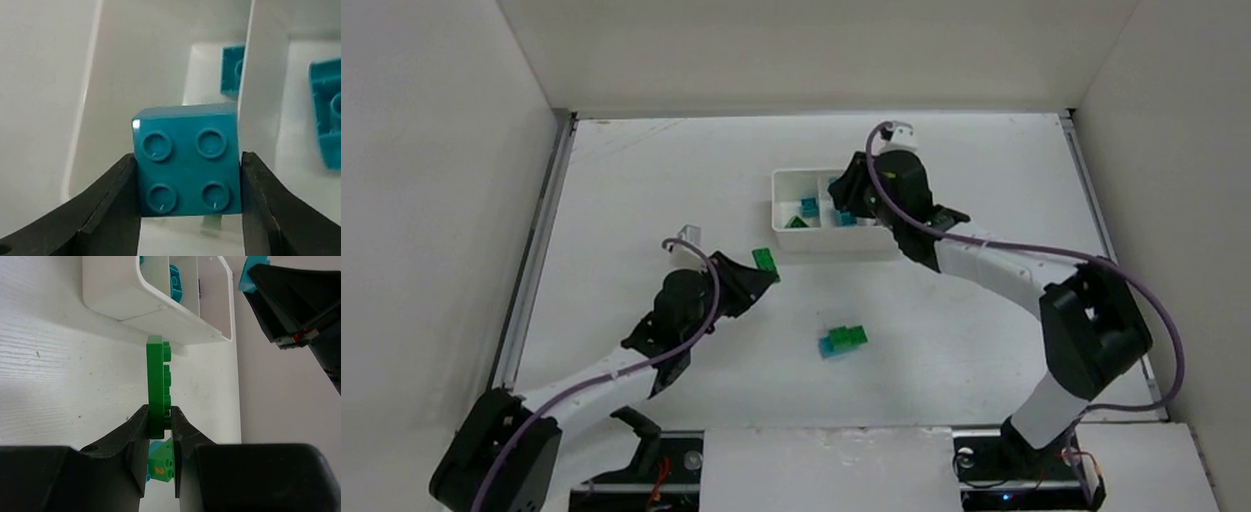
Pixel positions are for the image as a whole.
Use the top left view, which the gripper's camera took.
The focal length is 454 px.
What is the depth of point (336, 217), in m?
0.27
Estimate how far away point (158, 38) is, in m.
0.31
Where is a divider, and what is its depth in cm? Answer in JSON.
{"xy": [262, 90], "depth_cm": 26.4}
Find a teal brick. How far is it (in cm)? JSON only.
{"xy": [185, 151], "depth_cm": 13.5}
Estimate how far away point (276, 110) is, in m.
0.29
